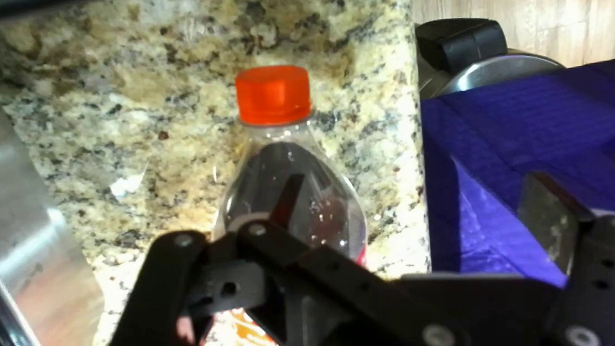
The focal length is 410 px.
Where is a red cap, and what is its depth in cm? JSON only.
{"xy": [272, 86], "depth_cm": 15.3}
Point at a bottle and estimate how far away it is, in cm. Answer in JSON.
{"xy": [285, 154], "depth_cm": 16.4}
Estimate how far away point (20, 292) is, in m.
0.13
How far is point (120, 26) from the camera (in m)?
0.17
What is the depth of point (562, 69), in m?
0.48
